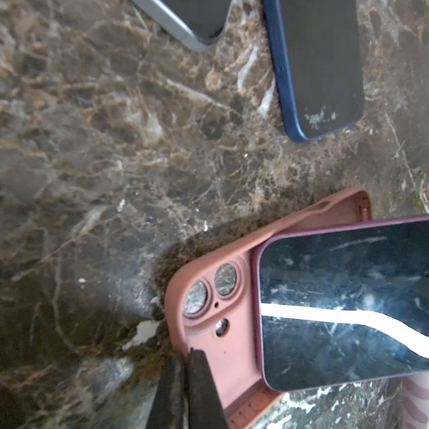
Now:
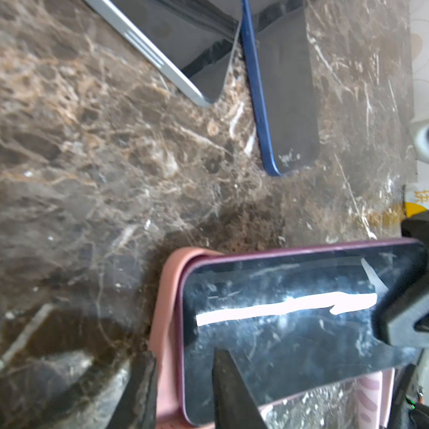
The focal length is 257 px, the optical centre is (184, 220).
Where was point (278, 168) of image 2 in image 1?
[304, 131]
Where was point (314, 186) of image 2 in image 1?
[355, 154]
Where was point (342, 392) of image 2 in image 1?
[383, 398]
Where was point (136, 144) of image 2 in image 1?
[103, 102]
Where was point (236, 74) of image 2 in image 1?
[247, 9]
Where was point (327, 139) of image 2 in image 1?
[376, 94]
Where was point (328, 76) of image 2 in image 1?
[381, 11]
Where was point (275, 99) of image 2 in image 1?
[302, 40]
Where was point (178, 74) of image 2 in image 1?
[157, 5]
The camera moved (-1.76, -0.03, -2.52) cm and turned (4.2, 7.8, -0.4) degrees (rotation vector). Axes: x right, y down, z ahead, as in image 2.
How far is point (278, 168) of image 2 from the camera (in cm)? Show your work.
In image 1: (304, 131)
Lens distortion: small, but non-square pixels can throw off triangulation
Estimated depth ≈ 16.2 cm
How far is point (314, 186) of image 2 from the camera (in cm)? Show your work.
In image 1: (355, 154)
Lens distortion: small
Without the rotation = (355, 154) rotated by (-4.2, -7.8, 0.4) degrees = (307, 179)
Shift in x = 307 - 314 = -7 px, too small to triangulate
Estimated depth ≈ 20.9 cm
